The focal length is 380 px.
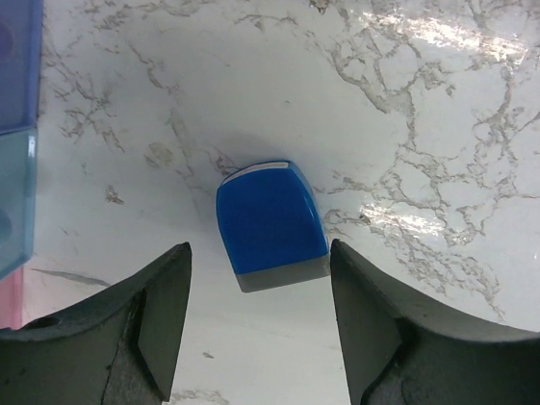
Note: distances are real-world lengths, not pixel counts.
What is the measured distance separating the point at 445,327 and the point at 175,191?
13.6 cm

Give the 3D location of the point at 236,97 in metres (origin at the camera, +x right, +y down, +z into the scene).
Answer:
(-0.014, -0.045, 0.161)

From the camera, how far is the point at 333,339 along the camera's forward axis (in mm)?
201

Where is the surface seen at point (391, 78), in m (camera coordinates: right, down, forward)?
(0.049, -0.050, 0.153)

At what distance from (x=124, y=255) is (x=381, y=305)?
0.147 m

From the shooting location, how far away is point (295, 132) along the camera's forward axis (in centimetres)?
16.4

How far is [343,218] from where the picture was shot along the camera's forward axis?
17.6cm

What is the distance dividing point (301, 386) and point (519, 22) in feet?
0.663

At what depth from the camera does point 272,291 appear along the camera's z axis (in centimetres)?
19.3

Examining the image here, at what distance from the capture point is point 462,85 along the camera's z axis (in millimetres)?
152

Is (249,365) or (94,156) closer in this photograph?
(94,156)

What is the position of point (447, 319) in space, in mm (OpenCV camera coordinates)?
(35, 23, 76)

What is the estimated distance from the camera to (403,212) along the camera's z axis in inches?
6.80

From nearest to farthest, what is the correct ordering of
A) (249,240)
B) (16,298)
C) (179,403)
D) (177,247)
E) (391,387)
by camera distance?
(391,387)
(177,247)
(249,240)
(16,298)
(179,403)

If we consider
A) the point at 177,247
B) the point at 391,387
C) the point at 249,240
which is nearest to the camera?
the point at 391,387

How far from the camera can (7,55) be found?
0.128 meters

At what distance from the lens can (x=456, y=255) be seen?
0.178 m

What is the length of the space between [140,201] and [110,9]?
84 millimetres

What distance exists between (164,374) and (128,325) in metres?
0.036

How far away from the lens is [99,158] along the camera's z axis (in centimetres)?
17.6

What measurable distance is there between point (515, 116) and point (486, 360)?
14.1cm
